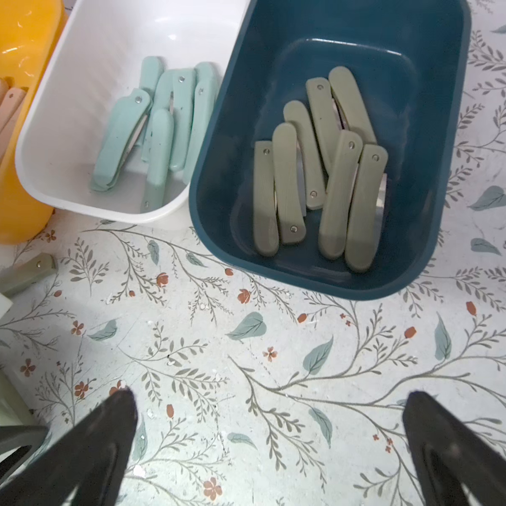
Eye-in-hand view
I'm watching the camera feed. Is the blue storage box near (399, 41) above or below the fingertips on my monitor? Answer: Above.
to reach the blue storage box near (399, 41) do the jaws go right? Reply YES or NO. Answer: YES.
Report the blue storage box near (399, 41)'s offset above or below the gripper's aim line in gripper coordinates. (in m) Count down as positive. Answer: -0.131
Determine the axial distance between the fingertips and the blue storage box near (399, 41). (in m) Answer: 0.253
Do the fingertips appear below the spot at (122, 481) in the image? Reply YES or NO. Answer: NO.
